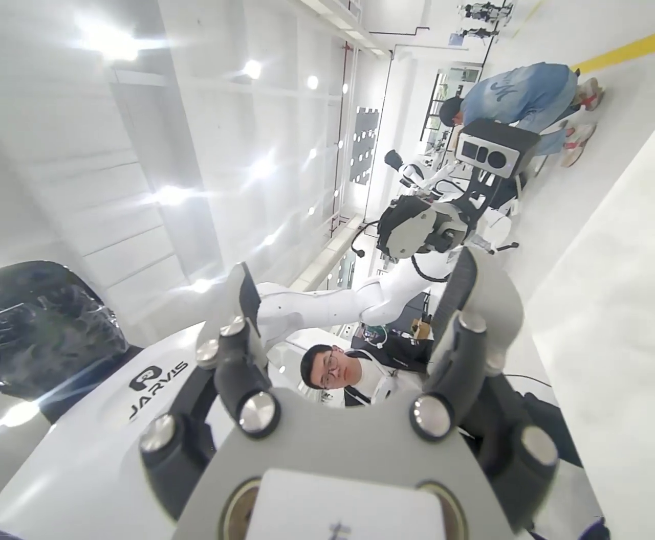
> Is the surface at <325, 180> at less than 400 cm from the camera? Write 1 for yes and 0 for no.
0
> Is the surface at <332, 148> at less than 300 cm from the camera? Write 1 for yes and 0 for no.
0
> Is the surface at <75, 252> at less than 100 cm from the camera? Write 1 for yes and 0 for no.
0
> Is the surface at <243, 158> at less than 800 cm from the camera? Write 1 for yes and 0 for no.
1
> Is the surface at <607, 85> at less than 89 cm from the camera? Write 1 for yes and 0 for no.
0
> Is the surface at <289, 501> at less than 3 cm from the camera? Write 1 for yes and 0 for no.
0
